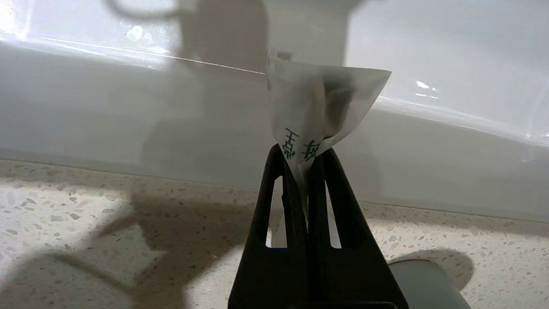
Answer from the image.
In the real scene, the cup at pixel (431,294) and the speckled counter at pixel (58,220) are separated by 18.8 centimeters, point to point.
The distance from the camera to the cup at pixel (431,294) is 16.8 centimeters.
The camera depth at the speckled counter at pixel (58,220) is 14.0 centimeters.
Looking through the camera, point (397,37) is about 25.0 centimeters away.
Point (393,152) sits 22.6 centimeters from the camera.
